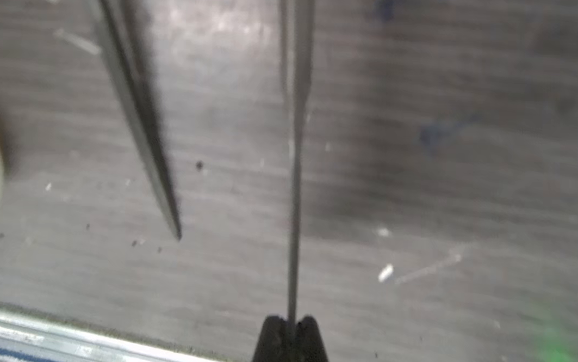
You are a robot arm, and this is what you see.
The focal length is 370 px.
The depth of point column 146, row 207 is 119 millimetres.
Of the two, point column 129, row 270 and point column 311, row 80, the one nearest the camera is point column 311, row 80.
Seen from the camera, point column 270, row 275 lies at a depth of 133 millimetres.
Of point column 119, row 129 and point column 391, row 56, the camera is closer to point column 391, row 56.
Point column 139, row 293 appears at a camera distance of 166 millimetres.
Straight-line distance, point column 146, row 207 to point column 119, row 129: 30 millimetres.
